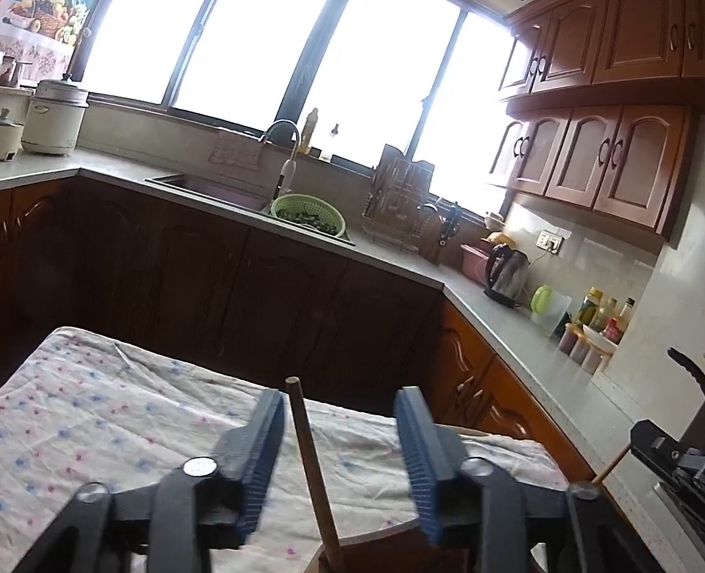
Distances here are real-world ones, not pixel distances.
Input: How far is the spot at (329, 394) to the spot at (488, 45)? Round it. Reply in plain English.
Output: Measured in 3D, the distance from the spot at (329, 394) to the spot at (488, 45) is 2.1 metres.
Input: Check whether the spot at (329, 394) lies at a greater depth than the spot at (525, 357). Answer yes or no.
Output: Yes.
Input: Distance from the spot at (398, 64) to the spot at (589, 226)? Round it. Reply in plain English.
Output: The distance separating the spot at (589, 226) and the spot at (398, 64) is roughly 1.3 metres.
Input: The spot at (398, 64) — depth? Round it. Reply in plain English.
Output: In camera coordinates, the spot at (398, 64) has a depth of 1.8 metres.
